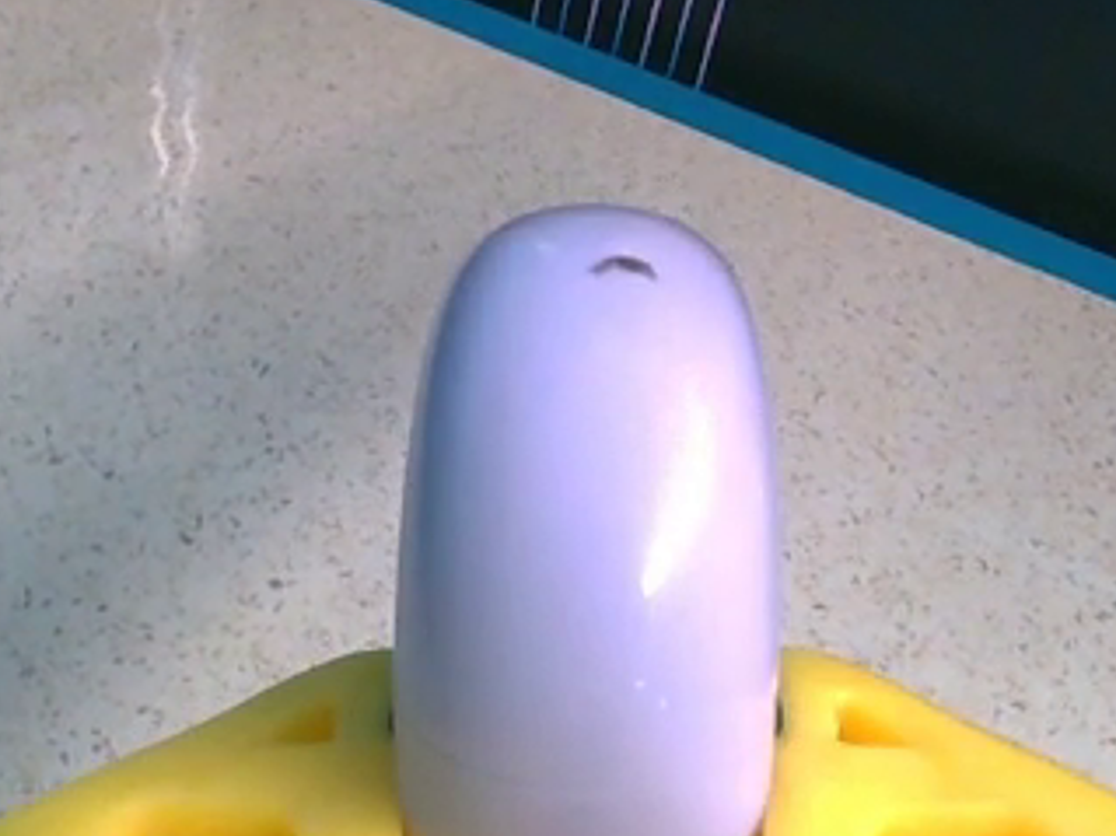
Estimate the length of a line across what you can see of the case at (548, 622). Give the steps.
Physical size: about 1.9 cm
Edge pixels: (397, 622), (781, 622)
Size in the image = 781 - 397 = 384 px
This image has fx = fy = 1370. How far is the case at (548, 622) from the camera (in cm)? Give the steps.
Depth = focal length * physical size / size in the image = 1370 * 1.9 / 384 = 6.8 cm
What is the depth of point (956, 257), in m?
0.656
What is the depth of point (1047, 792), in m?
0.069
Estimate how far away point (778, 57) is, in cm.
75.9
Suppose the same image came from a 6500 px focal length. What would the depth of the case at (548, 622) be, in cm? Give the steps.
Depth = focal length * physical size / size in the image = 6500 * 1.9 / 384 = 32.2 cm
